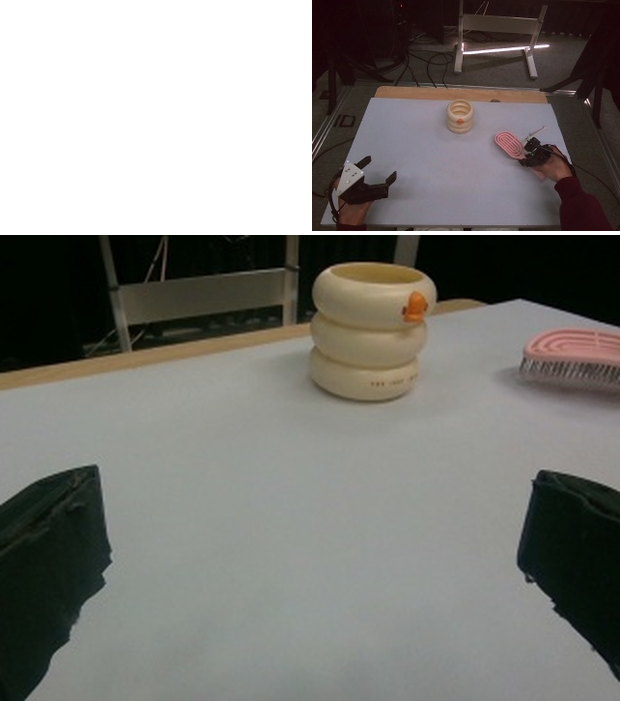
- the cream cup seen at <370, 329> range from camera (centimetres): 34
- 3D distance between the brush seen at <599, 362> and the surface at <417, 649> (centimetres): 34
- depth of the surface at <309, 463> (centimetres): 30
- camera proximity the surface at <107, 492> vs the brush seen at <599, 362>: surface at <107, 492>
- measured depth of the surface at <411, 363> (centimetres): 38
